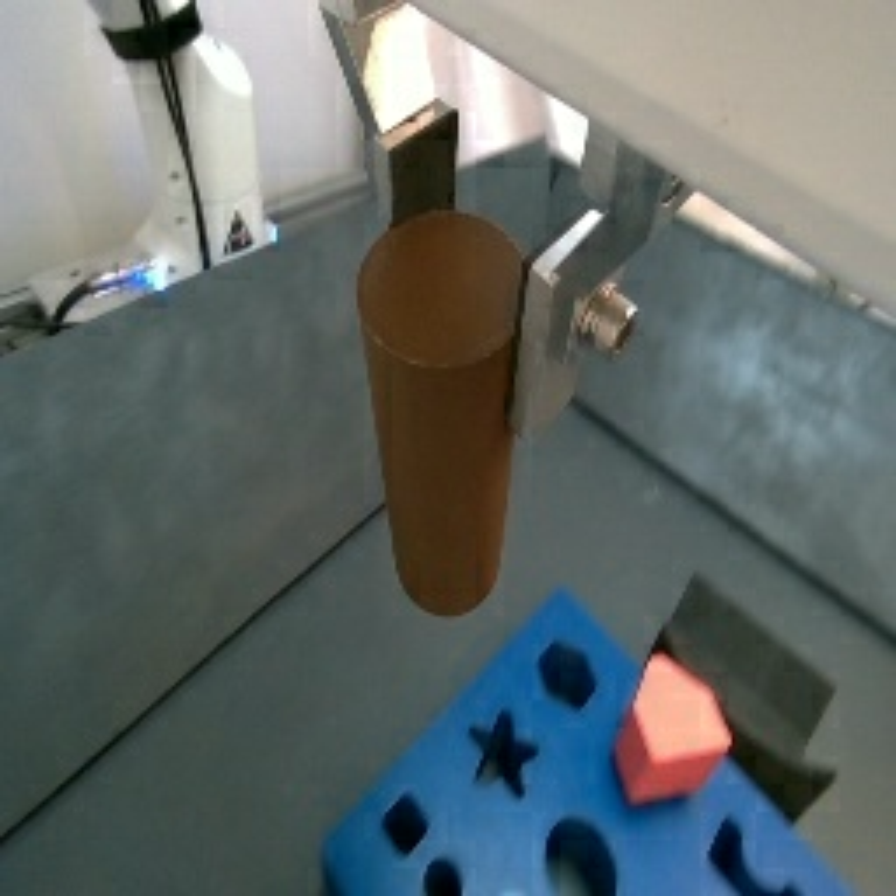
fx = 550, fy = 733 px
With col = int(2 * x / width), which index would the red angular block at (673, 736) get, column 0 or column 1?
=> column 1
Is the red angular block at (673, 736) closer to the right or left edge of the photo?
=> right
